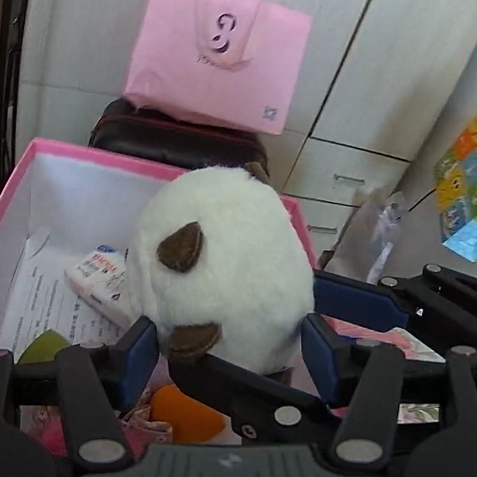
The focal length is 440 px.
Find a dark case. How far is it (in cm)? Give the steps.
Position in the image: (176, 136)
Edges: (98, 120), (267, 160)
Size in the image = √((267 − 98)² + (160 − 120)²) = 174 px
Physical size ≈ 34.1 cm
Depth = focal length × physical size ÷ size in the image = 440 × 34.1 ÷ 174 = 86.2 cm
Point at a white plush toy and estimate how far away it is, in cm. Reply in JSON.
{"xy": [223, 265], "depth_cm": 13.5}
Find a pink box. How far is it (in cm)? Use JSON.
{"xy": [0, 218], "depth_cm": 22.8}
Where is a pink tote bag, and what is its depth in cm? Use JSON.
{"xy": [217, 48], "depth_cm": 76.7}
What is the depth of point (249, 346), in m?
0.137
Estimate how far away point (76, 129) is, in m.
0.957
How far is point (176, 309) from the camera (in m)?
0.136
